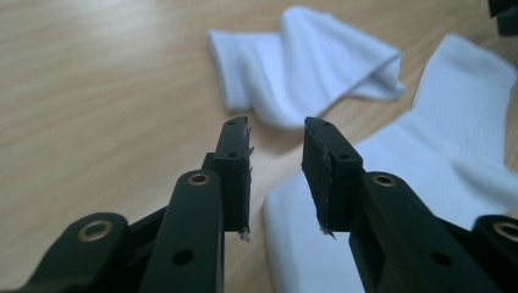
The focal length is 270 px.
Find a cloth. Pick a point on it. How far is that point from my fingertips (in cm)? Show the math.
Where the fingertips would meet: at (282, 151), depth ≈ 11.2 cm
Cloth: at (290, 70), depth ≈ 18.9 cm
Ahead = object depth - fingertip depth = 18.9 - 11.2 = 7.7 cm
Right of the fingertips ≈ 1.2 cm
Down from the fingertips ≈ -5.7 cm
Straight-line distance = √(ahead² + right² + down²) = √(7.7² + 1.2² + (-5.7)²) = 9.7 cm
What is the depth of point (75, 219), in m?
0.14
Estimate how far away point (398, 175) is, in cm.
17.5
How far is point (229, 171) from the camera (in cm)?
8.2
